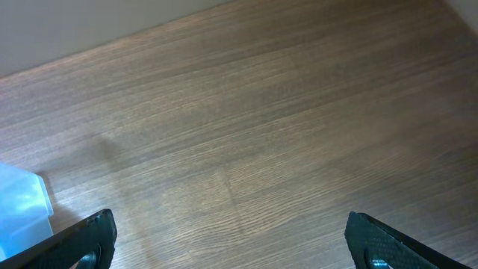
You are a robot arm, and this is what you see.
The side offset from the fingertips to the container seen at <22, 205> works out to 27.6 centimetres left.
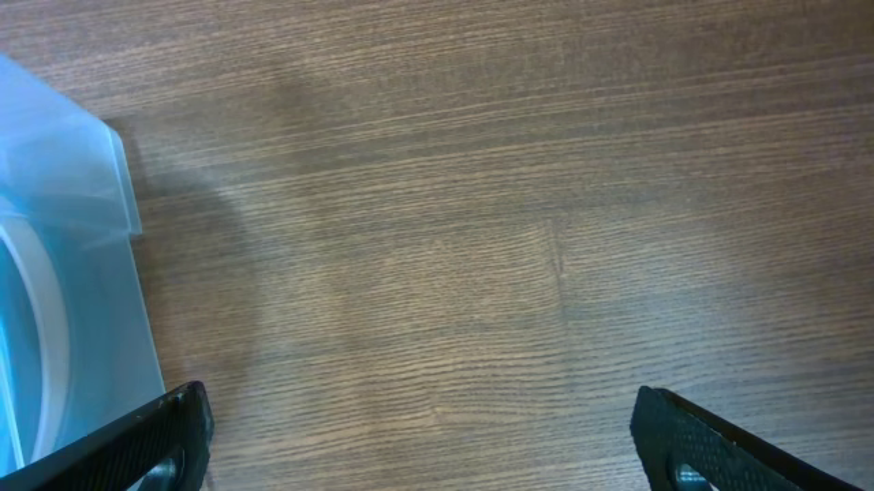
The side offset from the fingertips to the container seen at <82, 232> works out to 16.3 centimetres left.
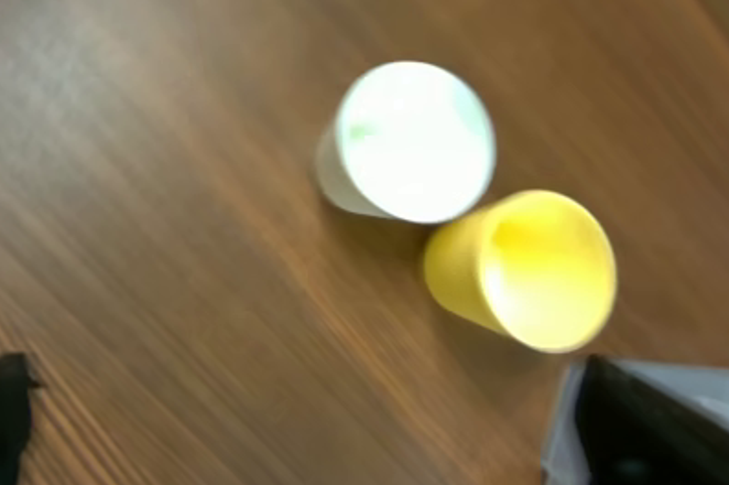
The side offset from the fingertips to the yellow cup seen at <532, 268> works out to 12.8 centimetres right.
